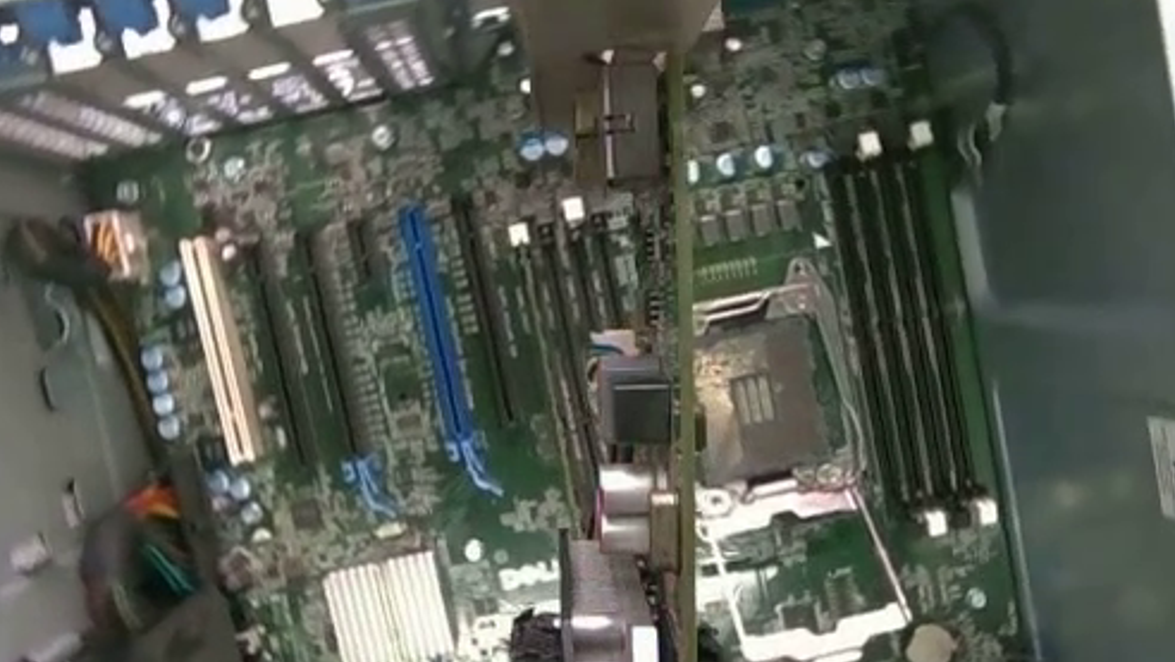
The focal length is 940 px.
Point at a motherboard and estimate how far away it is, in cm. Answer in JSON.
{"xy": [390, 307], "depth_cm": 36.6}
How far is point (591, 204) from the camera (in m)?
0.360
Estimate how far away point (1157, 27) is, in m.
0.222
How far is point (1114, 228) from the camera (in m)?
0.261
